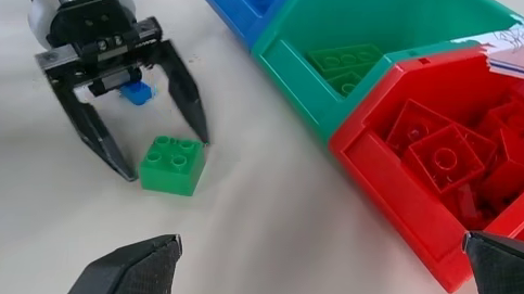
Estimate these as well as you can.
**Question:** Planning a pinch grasp: is the block at (x=174, y=163) narrower than the 0.015 m finger gap?
**Answer:** no

**Question:** Depth of the block at (x=174, y=163) from the viewer (metres)?
**Answer:** 0.257 m

**Question:** How far does the white label at (x=514, y=42) lie from the point of view of this shot (metres)?
**Answer:** 0.286 m

**Question:** Please estimate how far the white label at (x=514, y=42) lies from the block at (x=174, y=163). Use metres.
**Answer:** 0.234 m

